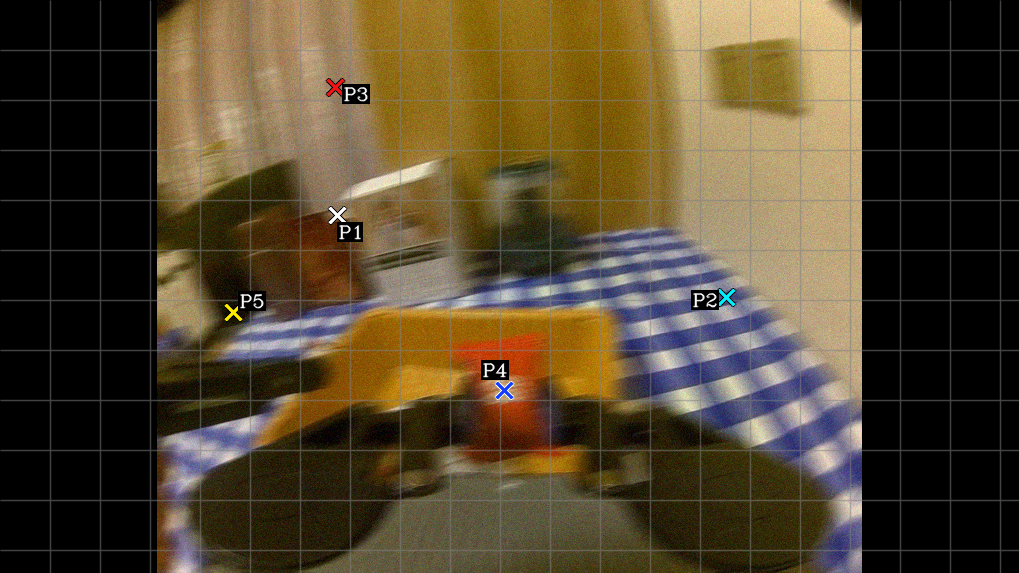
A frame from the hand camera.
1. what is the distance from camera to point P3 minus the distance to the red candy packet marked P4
By about 92.0 cm.
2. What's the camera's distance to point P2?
It's about 37.1 cm away.
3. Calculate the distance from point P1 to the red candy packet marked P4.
Around 44.3 cm, point to point.
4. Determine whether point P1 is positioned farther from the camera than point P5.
no
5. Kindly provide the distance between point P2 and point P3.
About 155.4 cm, straight-line.
